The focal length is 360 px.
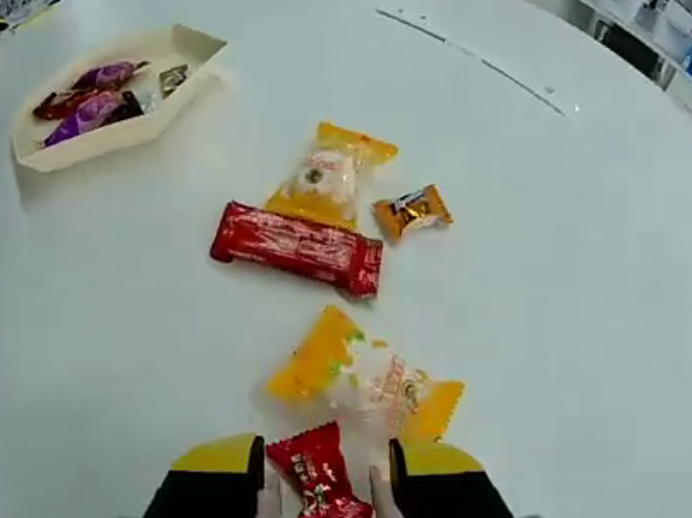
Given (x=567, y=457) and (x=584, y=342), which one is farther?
(x=584, y=342)

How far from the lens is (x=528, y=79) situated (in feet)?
1.142

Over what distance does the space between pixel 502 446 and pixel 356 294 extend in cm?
10.1

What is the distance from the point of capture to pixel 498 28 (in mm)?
456

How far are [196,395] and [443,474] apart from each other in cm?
11.0

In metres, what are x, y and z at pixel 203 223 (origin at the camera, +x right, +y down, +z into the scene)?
(-0.080, -0.021, 0.192)

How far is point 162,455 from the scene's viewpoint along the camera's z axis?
124mm

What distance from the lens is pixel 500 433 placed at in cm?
14.2

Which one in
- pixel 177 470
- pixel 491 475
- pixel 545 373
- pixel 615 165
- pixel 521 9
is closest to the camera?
pixel 177 470

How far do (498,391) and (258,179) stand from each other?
0.587ft

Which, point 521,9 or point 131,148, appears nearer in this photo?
point 131,148

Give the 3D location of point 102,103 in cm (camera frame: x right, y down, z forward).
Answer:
(-18.8, -12.6, 21.8)

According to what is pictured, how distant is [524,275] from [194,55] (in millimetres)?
333

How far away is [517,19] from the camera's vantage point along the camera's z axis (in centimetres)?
52.4

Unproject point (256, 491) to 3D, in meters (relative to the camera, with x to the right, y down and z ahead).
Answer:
(-0.020, 0.054, 0.069)

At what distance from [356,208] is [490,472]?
0.150m

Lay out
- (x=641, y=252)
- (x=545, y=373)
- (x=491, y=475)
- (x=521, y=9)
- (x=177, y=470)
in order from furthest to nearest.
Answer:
(x=521, y=9) > (x=641, y=252) > (x=545, y=373) > (x=491, y=475) > (x=177, y=470)

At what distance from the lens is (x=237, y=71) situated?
291 mm

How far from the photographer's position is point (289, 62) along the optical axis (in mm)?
304

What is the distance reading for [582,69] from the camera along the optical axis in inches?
16.79

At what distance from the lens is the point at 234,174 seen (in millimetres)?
215

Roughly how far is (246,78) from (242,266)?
0.653ft

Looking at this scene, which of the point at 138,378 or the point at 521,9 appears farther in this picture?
the point at 521,9
